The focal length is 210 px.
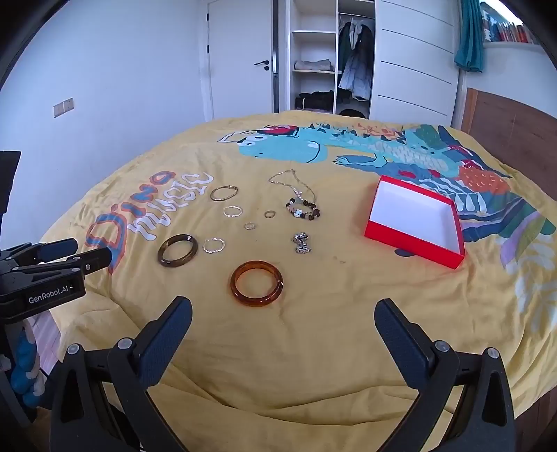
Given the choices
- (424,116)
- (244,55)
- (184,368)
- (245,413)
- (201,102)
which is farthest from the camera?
(201,102)

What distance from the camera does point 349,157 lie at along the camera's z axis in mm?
657

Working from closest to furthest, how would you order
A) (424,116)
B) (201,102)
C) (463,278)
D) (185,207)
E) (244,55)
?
(463,278) < (185,207) < (424,116) < (244,55) < (201,102)

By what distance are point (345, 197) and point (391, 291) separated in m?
0.254

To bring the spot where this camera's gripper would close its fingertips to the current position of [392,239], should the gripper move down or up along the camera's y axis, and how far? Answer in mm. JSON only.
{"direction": "up", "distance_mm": 32}

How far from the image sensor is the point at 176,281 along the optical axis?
29.5 centimetres

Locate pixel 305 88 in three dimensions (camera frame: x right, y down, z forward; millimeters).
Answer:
(211, -1422, 1693)

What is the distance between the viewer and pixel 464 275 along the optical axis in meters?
0.290

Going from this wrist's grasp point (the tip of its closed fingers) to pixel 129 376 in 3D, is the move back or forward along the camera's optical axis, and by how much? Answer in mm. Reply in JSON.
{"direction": "back", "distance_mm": 85}

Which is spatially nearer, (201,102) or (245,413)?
(245,413)

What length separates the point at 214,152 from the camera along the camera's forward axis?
0.700 meters

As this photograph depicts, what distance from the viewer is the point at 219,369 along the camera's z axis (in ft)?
0.692

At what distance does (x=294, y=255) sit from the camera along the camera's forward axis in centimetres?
34.6

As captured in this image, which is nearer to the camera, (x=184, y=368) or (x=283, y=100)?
(x=184, y=368)

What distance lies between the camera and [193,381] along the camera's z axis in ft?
0.658

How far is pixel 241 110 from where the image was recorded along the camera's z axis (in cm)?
203.1

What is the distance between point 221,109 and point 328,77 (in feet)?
4.147

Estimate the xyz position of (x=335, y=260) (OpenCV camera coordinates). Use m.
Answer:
(0.084, 0.037, 0.336)

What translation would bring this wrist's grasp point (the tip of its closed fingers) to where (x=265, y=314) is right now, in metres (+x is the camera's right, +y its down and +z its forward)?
(-0.025, 0.064, 0.137)

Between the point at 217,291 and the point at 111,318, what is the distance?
174 mm

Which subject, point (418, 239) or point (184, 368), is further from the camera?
point (418, 239)

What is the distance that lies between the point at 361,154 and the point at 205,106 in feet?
7.476

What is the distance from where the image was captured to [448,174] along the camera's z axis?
0.606 meters

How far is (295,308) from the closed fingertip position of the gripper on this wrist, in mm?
156

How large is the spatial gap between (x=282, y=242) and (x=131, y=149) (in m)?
1.756

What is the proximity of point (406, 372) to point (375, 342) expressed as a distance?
192 millimetres

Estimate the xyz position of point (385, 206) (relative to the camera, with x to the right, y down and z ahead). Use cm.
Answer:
(23.0, -6.9, 44.4)
